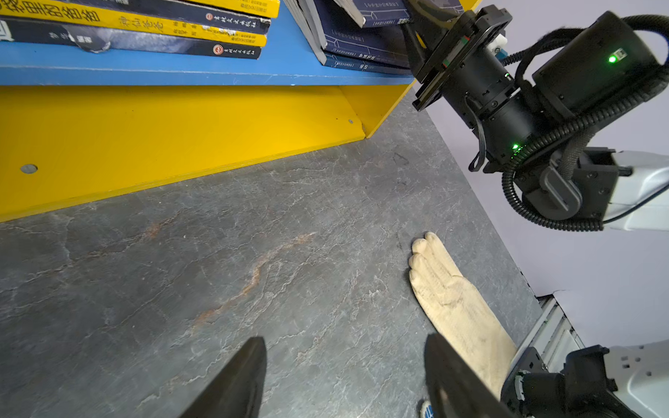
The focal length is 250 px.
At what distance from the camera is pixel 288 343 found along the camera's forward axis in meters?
0.275

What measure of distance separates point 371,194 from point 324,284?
7.43 inches

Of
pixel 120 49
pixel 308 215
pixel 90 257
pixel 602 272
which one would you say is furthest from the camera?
pixel 602 272

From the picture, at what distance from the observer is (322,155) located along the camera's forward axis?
43.2cm

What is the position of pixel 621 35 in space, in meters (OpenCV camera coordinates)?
(0.211, -0.119, 0.176)

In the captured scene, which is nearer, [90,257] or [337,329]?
[90,257]

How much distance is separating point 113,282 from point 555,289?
2.814ft

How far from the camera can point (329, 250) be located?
1.162 ft

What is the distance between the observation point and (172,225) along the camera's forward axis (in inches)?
10.73

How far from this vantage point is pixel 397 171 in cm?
52.0

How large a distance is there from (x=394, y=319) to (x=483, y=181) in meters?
0.474

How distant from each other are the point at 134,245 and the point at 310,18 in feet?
0.952

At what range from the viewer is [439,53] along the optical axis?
246mm

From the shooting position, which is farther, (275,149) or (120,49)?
(275,149)

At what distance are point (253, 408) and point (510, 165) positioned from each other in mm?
280

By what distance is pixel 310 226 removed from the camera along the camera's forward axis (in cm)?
35.6

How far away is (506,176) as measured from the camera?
9.85 inches

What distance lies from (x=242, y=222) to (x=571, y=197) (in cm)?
34.1

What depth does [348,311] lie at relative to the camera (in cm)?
32.6

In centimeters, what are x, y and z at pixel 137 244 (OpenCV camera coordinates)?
(-19.3, 3.3, 25.0)

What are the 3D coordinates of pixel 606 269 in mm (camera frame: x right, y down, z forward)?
(611, 126, 535)

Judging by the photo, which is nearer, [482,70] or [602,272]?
[482,70]

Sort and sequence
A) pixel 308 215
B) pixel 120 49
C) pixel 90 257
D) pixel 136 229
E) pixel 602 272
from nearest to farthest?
pixel 120 49 → pixel 90 257 → pixel 136 229 → pixel 308 215 → pixel 602 272
